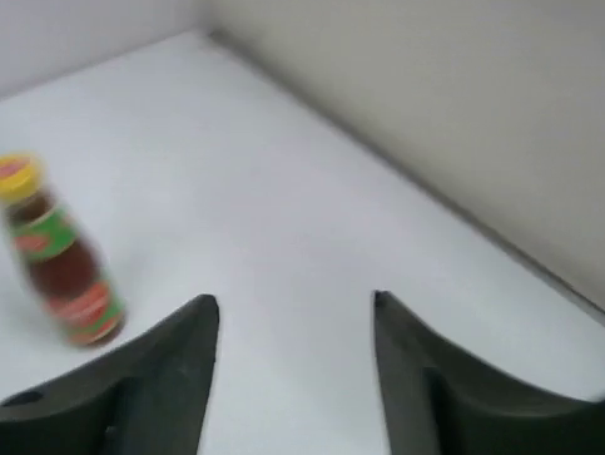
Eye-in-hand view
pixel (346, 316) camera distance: 0.457 m
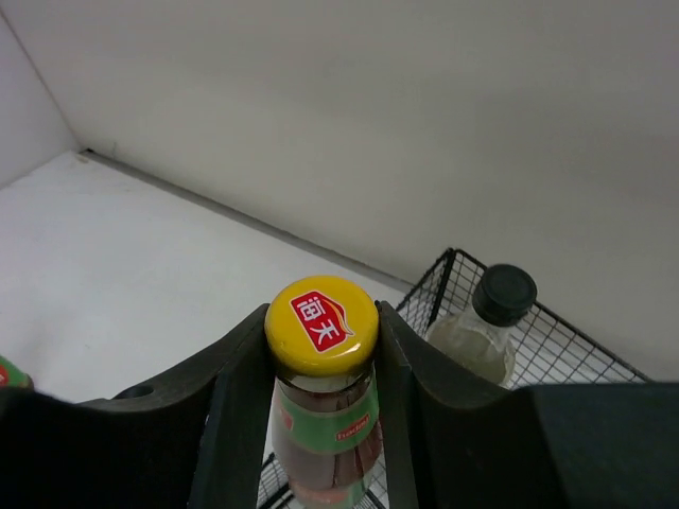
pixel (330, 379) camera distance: 0.120 m
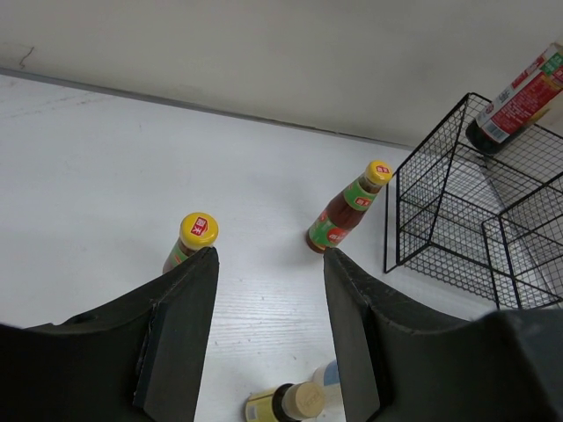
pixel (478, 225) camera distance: 0.739 m
